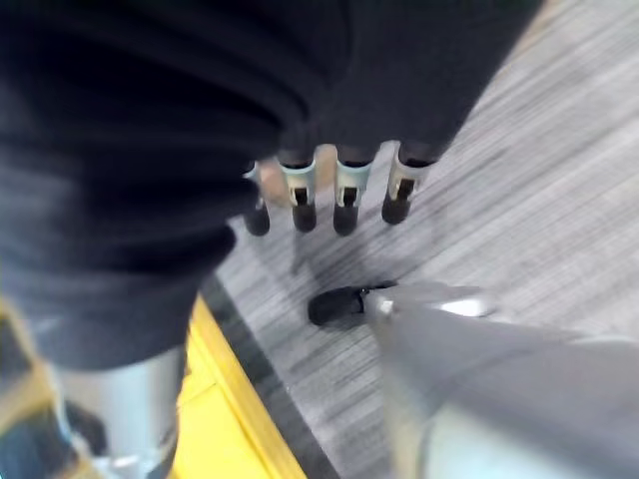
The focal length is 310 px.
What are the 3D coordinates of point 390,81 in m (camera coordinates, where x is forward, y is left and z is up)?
(0.099, -0.027, 0.054)

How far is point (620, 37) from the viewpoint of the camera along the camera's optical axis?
1.788 feet

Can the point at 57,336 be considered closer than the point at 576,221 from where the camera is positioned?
Yes

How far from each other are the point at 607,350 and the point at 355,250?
478 mm

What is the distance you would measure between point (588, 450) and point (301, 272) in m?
0.53

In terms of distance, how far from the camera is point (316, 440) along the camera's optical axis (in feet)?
2.05

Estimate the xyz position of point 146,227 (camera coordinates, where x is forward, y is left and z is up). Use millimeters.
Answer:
(62, 31, 5)

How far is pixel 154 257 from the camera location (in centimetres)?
6.8

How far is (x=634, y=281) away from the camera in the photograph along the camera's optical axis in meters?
0.55

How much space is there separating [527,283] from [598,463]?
0.57 m

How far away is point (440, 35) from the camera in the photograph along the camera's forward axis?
8.5cm

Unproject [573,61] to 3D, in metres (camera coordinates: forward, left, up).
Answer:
(0.560, -0.483, 0.347)

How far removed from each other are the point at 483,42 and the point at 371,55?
0.03m

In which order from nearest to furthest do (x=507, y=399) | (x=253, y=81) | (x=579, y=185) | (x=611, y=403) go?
(x=253, y=81)
(x=611, y=403)
(x=507, y=399)
(x=579, y=185)

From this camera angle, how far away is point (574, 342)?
158 millimetres

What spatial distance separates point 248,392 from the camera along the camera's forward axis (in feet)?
1.44

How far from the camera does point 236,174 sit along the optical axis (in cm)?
7.6

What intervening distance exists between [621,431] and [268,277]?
1.854 ft

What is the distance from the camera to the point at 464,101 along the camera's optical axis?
0.369 ft

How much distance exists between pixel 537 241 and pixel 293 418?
0.57 m

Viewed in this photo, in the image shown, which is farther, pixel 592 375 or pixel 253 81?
pixel 592 375

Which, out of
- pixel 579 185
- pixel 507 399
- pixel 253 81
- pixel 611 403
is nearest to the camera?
pixel 253 81

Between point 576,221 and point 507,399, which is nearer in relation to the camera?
point 507,399
